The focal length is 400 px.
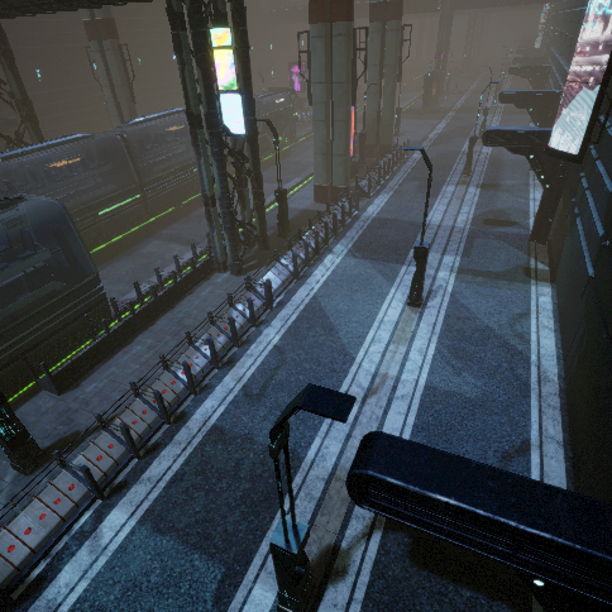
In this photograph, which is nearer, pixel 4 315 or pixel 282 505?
pixel 282 505

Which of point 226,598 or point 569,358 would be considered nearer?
point 226,598

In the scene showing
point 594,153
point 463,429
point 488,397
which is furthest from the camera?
point 594,153

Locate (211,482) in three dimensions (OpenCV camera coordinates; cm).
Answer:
(-228, 425, 962)

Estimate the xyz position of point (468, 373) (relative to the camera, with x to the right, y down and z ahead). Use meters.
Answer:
(4.90, 2.06, 12.39)

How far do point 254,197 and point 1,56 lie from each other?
14978 mm

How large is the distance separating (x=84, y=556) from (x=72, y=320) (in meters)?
7.79

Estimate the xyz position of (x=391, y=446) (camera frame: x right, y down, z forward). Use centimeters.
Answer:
(94, 156, 449)

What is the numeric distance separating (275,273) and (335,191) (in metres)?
9.68

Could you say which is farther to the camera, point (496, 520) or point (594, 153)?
point (594, 153)

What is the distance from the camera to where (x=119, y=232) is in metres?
23.1

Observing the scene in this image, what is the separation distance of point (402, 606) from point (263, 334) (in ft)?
29.3

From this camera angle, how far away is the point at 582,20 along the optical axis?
79.2 ft

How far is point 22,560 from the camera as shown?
7.95 metres

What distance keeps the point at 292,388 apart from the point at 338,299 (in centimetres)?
515

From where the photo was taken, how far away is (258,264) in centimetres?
1883

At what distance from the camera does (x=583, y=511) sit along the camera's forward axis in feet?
12.6

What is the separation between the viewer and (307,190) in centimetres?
2751

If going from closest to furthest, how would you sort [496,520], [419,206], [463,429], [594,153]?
[496,520]
[463,429]
[594,153]
[419,206]

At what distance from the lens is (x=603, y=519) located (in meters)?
3.77

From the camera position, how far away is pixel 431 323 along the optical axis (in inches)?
574

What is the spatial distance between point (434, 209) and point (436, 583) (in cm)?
1984

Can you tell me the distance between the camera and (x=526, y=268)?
17511 mm
